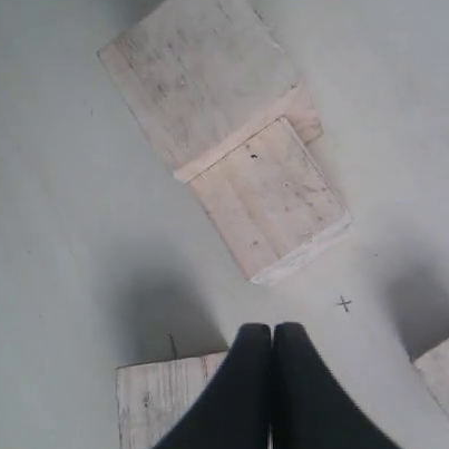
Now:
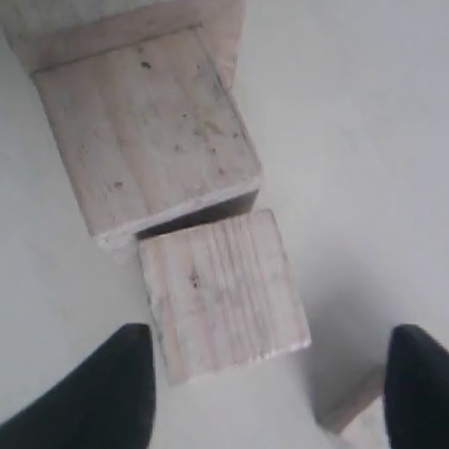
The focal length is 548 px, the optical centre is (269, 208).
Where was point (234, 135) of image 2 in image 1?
[323, 189]
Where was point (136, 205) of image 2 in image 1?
[269, 254]
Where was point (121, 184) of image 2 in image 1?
[257, 242]
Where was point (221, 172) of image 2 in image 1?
[319, 218]
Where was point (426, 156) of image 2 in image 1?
out of view
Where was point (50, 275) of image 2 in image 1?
[231, 299]
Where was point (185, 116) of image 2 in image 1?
[287, 184]
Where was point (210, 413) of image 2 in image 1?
[361, 378]
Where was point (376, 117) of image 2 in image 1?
[445, 121]
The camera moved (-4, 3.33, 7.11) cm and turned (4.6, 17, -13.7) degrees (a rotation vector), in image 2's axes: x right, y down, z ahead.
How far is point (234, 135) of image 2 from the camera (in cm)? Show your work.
Same point in image 1: (323, 189)
Lens distortion: small
With the camera's turn undone = (323, 189) rotated by (-4.6, -17, 13.7) degrees = (158, 227)
Disparity in y = 227 − 135 = 92 px
Pixels from centre = 227 − 208 = 19 px
Depth = (focal length × move down − pixels from centre × move ahead) / disparity = (548 × 3.33 − 19 × 7.11) / 92 = (1824.84 − 135.09) / 92 = 1689.75 / 92 = 18.4 cm
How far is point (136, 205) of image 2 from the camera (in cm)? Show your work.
Same point in image 1: (269, 254)
Lens distortion: small
With the camera's turn undone = (269, 254) rotated by (-4.6, -17, 13.7) degrees = (85, 280)
Disparity in y = 280 − 205 = 75 px
Pixels from centre = 280 − 208 = 72 px
Depth = (focal length × move down − pixels from centre × move ahead) / disparity = (548 × 3.33 − 72 × 7.11) / 75 = (1824.84 − 511.92) / 75 = 1312.92 / 75 = 17.5 cm
